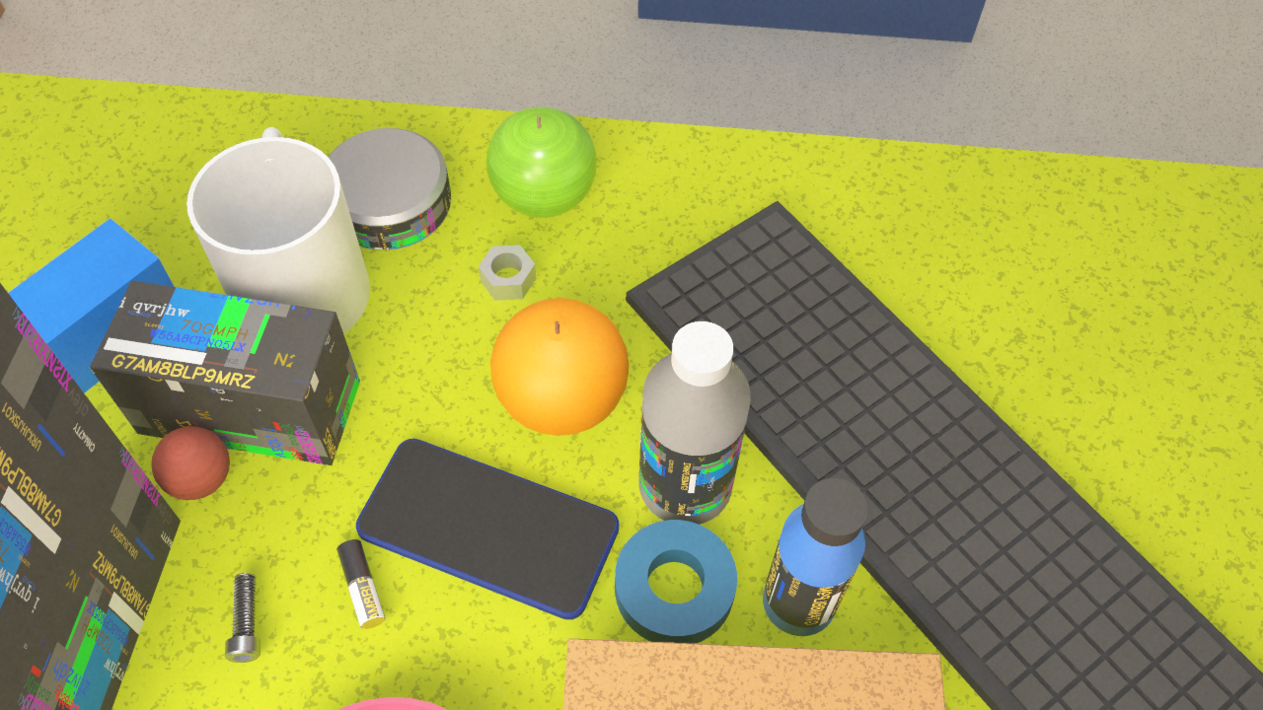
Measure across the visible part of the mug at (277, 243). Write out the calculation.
Real size ≈ 8.5 cm
Edges: (216, 273), (348, 210)
Size in pixels = sqrt((348 - 216)^2 + (273 - 210)^2) = 146 px
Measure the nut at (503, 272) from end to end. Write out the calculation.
Real size ≈ 3.6 cm
Edges: (480, 274), (535, 271)
Size in pixels = sqrt((535 - 480)^2 + (274 - 271)^2) = 55 px
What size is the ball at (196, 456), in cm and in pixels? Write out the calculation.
Real size ≈ 4.2 cm
Edges: (163, 490), (217, 436)
Size in pixels = sqrt((217 - 163)^2 + (490 - 436)^2) = 76 px
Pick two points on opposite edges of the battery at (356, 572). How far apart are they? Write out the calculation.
Real size ≈ 5.2 cm
Edges: (346, 540), (374, 626)
Size in pixels = sqrt((374 - 346)^2 + (626 - 540)^2) = 90 px
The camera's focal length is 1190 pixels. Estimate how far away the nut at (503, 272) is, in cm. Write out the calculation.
Depth = focal length * real size / size in pixels = 1190 * 3.6 / 55 = 77.9 cm
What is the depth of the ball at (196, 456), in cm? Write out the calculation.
Depth = focal length * real size / size in pixels = 1190 * 4.2 / 76 = 65.8 cm
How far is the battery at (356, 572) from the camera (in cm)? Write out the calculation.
Depth = focal length * real size / size in pixels = 1190 * 5.2 / 90 = 68.8 cm
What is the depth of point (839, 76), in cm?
200.3
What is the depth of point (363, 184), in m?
0.788
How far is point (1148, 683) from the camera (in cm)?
63.9
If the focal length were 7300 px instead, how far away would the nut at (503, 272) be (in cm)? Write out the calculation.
Depth = focal length * real size / size in pixels = 7300 * 3.6 / 55 = 477.8 cm
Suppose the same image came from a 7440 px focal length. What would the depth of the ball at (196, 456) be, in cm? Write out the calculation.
Depth = focal length * real size / size in pixels = 7440 * 4.2 / 76 = 411.2 cm
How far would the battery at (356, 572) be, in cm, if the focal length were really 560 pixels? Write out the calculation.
Depth = focal length * real size / size in pixels = 560 * 5.2 / 90 = 32.4 cm
